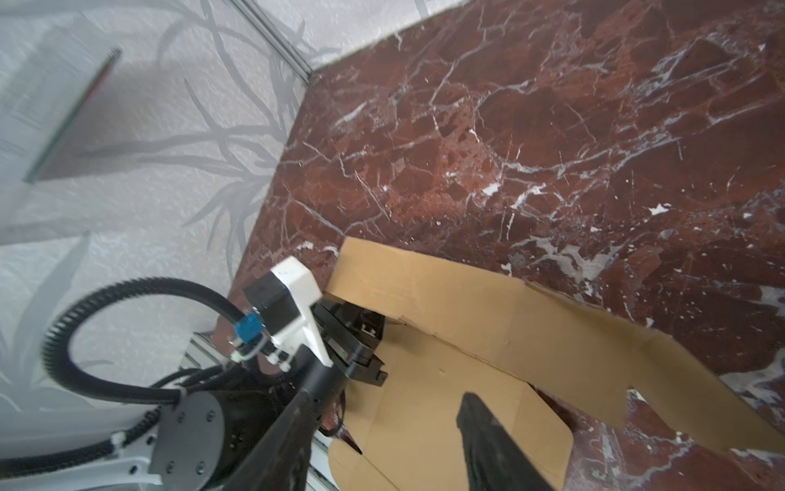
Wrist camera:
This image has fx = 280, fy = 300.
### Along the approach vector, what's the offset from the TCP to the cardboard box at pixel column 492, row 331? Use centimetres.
~5.5 centimetres

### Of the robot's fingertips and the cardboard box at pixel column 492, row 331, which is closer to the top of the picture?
The cardboard box at pixel column 492, row 331

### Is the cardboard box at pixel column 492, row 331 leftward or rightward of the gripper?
Right

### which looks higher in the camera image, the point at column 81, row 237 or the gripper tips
The point at column 81, row 237

